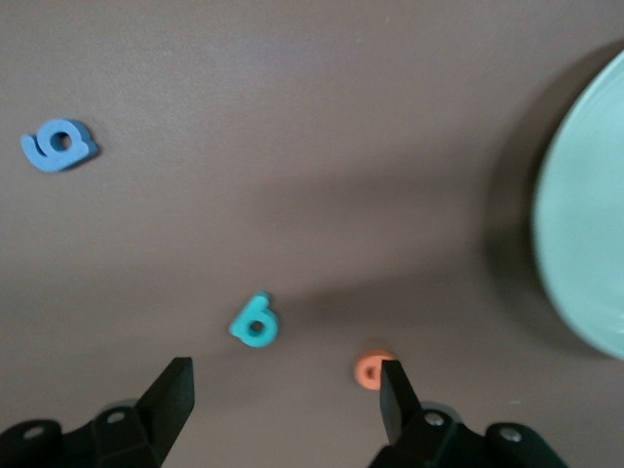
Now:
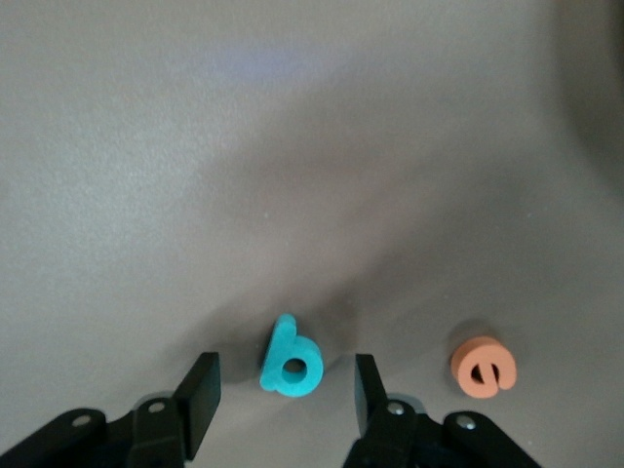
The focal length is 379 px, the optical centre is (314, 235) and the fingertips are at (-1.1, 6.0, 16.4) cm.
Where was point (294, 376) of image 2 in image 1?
[254, 332]
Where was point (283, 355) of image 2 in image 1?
[251, 316]
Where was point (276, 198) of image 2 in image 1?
[283, 216]
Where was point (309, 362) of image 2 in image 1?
[269, 327]
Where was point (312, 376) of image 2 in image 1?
[267, 337]
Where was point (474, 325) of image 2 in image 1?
[380, 340]
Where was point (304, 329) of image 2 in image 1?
[273, 305]
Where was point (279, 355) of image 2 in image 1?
[249, 315]
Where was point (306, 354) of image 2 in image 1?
[268, 321]
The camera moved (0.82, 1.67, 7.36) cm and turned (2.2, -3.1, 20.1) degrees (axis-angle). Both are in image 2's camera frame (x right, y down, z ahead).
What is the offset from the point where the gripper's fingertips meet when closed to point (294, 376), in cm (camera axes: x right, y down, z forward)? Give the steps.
Same point in image 1: (254, 332)
Lens distortion: small
With the camera's turn undone = (254, 332) rotated by (-2.2, 3.1, -20.1) degrees = (314, 358)
Parallax in x = 314 − 294 = 20 px
Pixels from centre = 314 − 314 = 0 px
Depth = (focal length × move right − pixels from centre × move ahead) / parallax = (379 × 0.82 − 0 × 7.36) / 20 = (310.78 − 0) / 20 = 310.78 / 20 = 15.5 cm
Right of the camera = (x − centre x) × depth / focal length = (294 − 314) × 15.5 / 379 = -0.8 cm
Down from the camera = (y − centre y) × depth / focal length = (376 − 235) × 15.5 / 379 = 5.8 cm
From the fingertips = (right, down, depth) − fingertips = (-0.8, 5.8, 15.5) − (-1.1, 6.0, 16.4) = (0.3, -0.2, -0.9) cm
Between the fingers? yes
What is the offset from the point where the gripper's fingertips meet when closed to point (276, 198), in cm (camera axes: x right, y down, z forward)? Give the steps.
Same point in image 1: (283, 216)
Lens distortion: small
With the camera's turn undone = (283, 216) rotated by (-2.2, 3.1, -20.1) degrees = (301, 239)
Parallax in y = 239 − 198 = 41 px
Pixels from centre = 239 − 235 = 4 px
Depth = (focal length × move down − pixels from centre × move ahead) / parallax = (379 × 1.67 − 4 × 7.36) / 41 = (632.93 − 29.44) / 41 = 603.49 / 41 = 14.7 cm
Right of the camera = (x − centre x) × depth / focal length = (276 − 314) × 14.7 / 379 = -1.5 cm
Down from the camera = (y − centre y) × depth / focal length = (198 − 235) × 14.7 / 379 = -1.4 cm
From the fingertips = (right, down, depth) − fingertips = (-1.5, -1.4, 14.7) − (-1.1, 6.0, 16.4) = (-0.4, -7.4, -1.7) cm
Between the fingers? no
